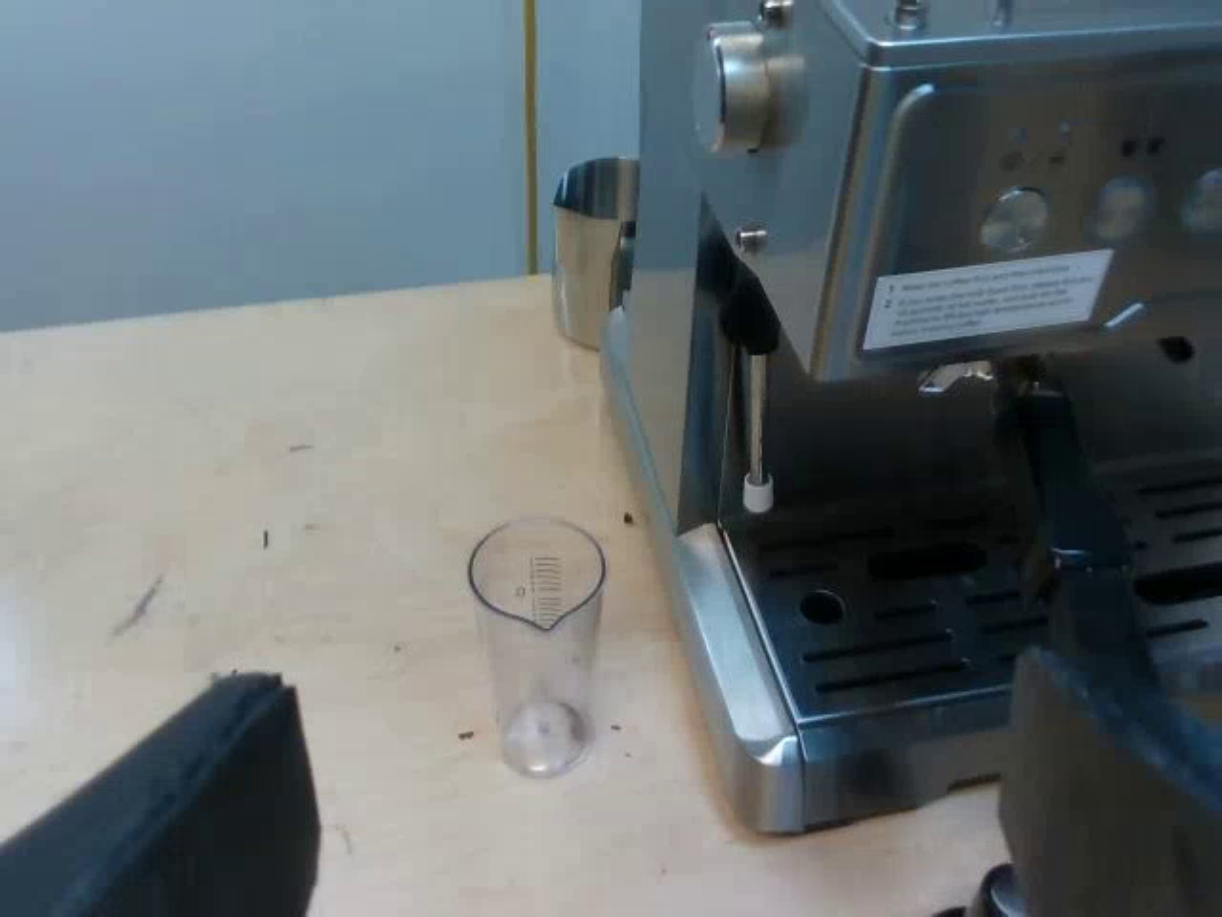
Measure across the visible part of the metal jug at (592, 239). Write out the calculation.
Physical size ~ 11.1 cm
Edges: (586, 346), (598, 159)
Size in the image = sqrt((598 - 586)**2 + (346 - 159)**2) = 187 px
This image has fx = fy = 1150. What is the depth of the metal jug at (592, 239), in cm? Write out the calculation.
Depth = focal length * physical size / size in the image = 1150 * 11.1 / 187 = 68.3 cm
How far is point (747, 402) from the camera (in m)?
0.477
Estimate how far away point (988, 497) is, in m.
0.545
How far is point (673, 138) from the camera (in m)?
0.459
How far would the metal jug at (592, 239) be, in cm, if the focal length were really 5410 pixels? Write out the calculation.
Depth = focal length * physical size / size in the image = 5410 * 11.1 / 187 = 321.1 cm
